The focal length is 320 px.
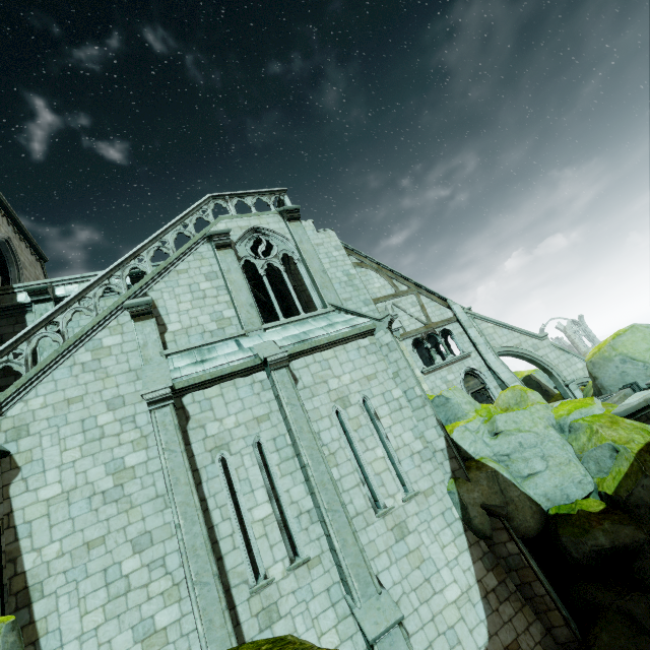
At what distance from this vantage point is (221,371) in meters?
9.19

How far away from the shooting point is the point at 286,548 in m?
7.79

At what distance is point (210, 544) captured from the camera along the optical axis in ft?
23.0

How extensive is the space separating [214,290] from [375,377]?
642 cm

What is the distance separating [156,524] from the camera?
817 centimetres

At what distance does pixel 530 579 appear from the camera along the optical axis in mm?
8391

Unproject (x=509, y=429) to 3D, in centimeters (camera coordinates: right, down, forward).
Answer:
(569, 322, 1004)

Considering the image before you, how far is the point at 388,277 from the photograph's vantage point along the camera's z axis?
1859cm

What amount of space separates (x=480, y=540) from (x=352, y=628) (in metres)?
4.11

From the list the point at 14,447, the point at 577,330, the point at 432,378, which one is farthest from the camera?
the point at 577,330

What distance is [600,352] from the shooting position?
13.3 metres

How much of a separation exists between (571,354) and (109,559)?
76.6ft

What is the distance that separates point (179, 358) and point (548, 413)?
1145 centimetres

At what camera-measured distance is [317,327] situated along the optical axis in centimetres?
1110

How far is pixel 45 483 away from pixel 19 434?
4.89ft

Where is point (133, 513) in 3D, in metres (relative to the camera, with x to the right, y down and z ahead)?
(-4.80, 4.73, 8.16)

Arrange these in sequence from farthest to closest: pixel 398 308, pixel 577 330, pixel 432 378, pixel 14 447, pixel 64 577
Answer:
pixel 577 330 → pixel 398 308 → pixel 432 378 → pixel 14 447 → pixel 64 577

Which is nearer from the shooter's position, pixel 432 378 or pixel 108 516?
pixel 108 516

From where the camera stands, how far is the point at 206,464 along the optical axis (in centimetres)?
819

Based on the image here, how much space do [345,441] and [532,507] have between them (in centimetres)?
549

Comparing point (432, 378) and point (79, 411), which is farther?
point (432, 378)

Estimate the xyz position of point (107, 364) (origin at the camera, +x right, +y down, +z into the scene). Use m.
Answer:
(-6.45, 1.16, 9.62)

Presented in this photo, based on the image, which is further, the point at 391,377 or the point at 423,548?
the point at 391,377
